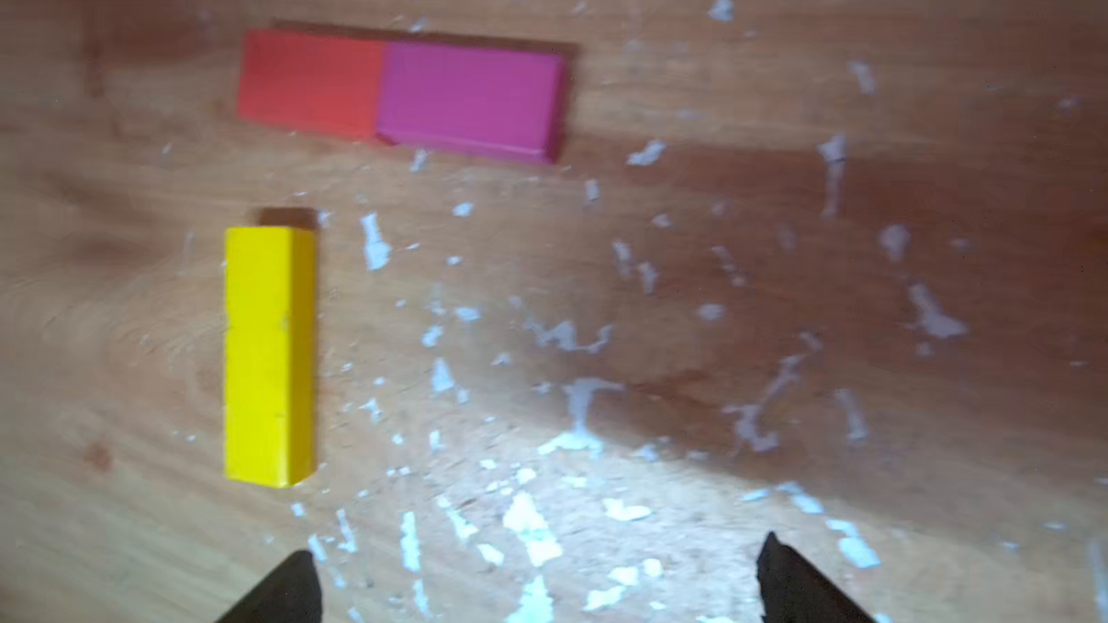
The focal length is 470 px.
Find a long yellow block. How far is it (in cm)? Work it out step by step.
Location: (271, 255)
Opposite edges: (269, 485), (270, 227)
Apparent size = √((270 − 269)² + (485 − 227)²) = 258 px
Real size ≈ 9.2 cm
Distance from the camera = focal length × real size / apparent size = 470 × 9.2 / 258 = 16.8 cm
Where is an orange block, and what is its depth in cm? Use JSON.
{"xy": [309, 77], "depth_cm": 16.7}
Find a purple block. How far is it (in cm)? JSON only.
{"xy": [472, 100], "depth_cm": 15.0}
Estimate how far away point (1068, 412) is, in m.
0.124
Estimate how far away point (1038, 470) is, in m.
0.126
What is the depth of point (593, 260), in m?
0.157
